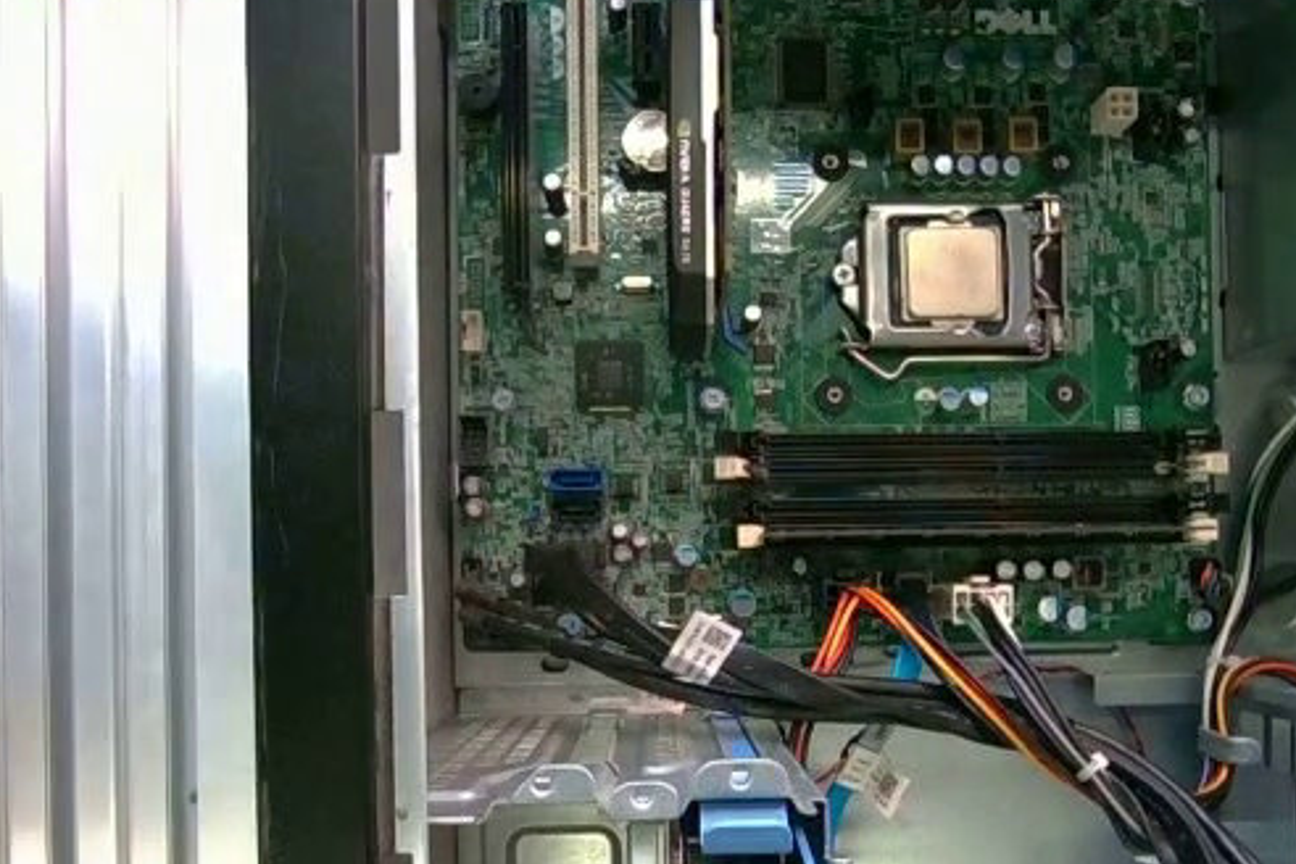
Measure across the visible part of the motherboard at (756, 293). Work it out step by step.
True size: about 24.5 cm
Edge pixels: (459, 293), (1213, 293)
Size in the image = 1213 - 459 = 754 px
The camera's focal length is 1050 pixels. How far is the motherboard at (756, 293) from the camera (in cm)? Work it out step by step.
Depth = focal length * true size / size in the image = 1050 * 24.5 / 754 = 34.1 cm
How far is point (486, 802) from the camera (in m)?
0.195
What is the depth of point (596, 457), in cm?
33.1
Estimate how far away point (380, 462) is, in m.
0.177
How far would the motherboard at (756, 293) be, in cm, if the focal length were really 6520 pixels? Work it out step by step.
Depth = focal length * true size / size in the image = 6520 * 24.5 / 754 = 211.9 cm
